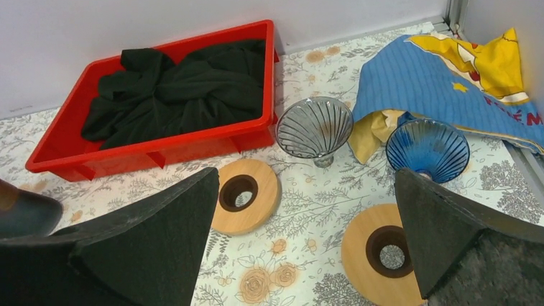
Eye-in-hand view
(1) How far off are the gripper fingertips from the red tray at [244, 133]? Round it. Answer in a sentence.
Solution: The gap between the jaw tips and the red tray is about 36 centimetres.
(2) Is the blue cloth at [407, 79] left or right of the robot hand? Tell me briefly.
Solution: Measured against the claw, the blue cloth lies right.
(3) What is the depth value of the blue cloth? Round it. Answer in a sentence.
Solution: Measured from the camera, the blue cloth is 45 centimetres away.
